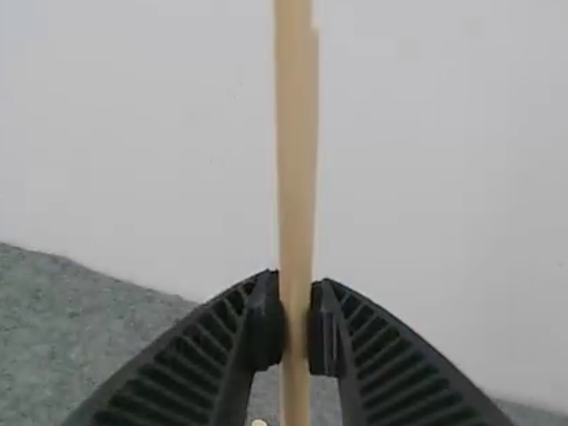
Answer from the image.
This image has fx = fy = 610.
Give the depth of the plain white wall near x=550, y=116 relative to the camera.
I'd say 36.7 cm.
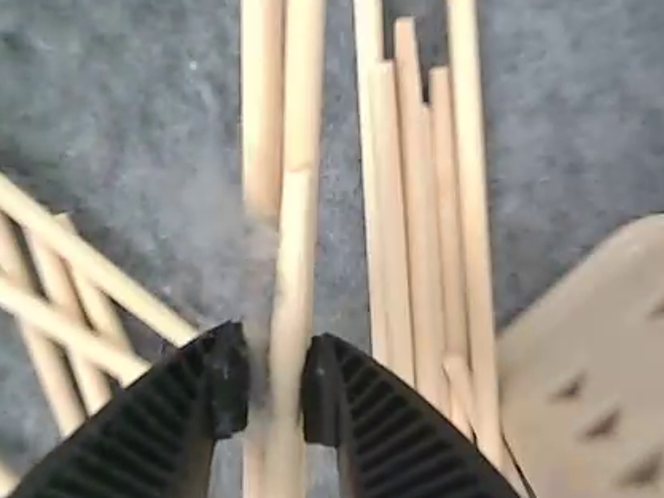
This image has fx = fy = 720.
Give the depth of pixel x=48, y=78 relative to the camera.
I'd say 15.2 cm.
